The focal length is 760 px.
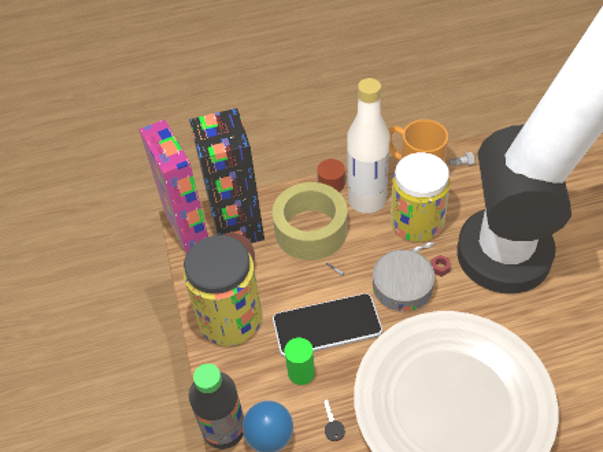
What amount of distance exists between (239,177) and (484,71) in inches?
63.99

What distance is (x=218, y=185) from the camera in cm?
101.9

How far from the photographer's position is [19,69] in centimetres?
256.7

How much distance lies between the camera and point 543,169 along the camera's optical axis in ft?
2.936

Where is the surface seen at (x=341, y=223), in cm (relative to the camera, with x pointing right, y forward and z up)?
(5.8, 108.9, 0.3)

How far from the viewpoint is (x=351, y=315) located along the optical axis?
3.419 ft

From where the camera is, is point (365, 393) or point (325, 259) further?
point (325, 259)

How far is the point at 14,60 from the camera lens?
8.513ft

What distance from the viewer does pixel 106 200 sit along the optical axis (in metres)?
2.186

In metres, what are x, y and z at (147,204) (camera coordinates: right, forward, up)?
(-0.439, 2.168, 0.061)

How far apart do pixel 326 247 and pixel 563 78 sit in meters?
0.416

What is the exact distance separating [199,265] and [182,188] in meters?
0.130

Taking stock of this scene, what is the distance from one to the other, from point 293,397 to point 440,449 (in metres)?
0.193

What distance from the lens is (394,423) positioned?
3.104 ft

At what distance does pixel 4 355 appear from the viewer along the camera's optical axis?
6.217 ft
